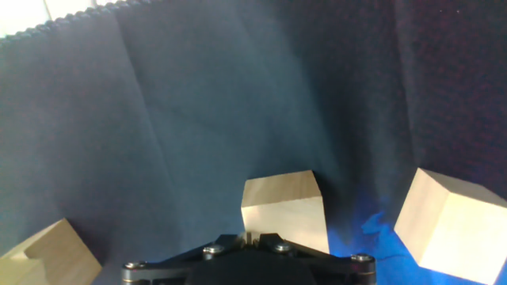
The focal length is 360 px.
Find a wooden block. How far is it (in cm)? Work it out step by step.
Location: (282, 206)
Edges: (244, 221), (323, 211)
Size in the image = √((323 − 244)² + (221 − 211)²) = 80 px
Physical size ≈ 5.8 cm
Distance from the camera = focal length × physical size ÷ size in the image = 360 × 5.8 ÷ 80 = 26.1 cm
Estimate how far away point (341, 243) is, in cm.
32.6
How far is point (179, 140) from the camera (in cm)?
30.9
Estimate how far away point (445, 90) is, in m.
0.293
